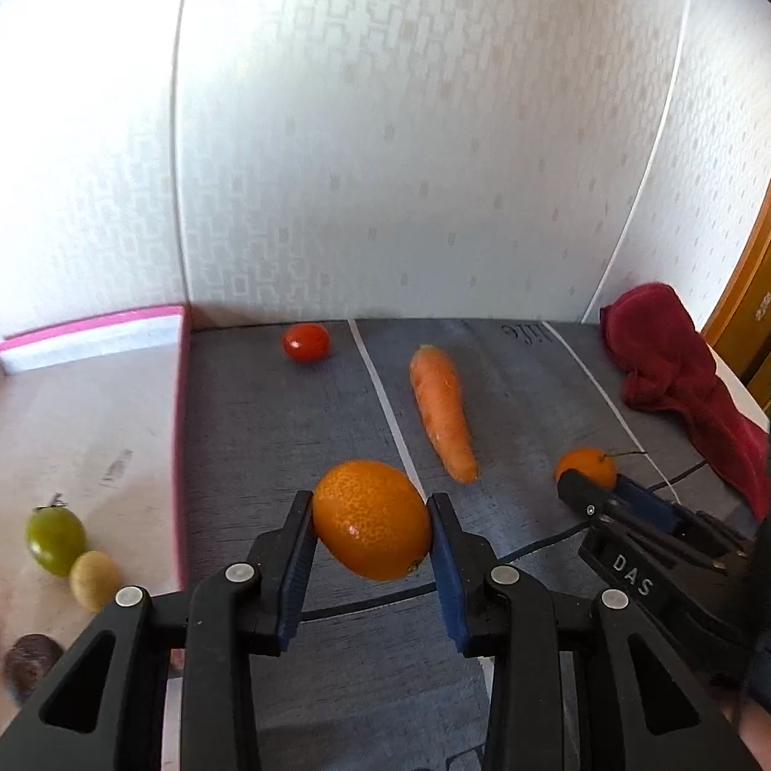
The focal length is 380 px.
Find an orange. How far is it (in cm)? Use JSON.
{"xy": [371, 518], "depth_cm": 9.6}
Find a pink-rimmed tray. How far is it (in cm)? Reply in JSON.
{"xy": [76, 408], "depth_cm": 19.3}
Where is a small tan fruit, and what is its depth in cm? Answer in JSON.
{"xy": [97, 579], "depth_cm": 11.3}
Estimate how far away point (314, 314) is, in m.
0.282
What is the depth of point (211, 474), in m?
0.182
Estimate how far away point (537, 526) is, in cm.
18.5
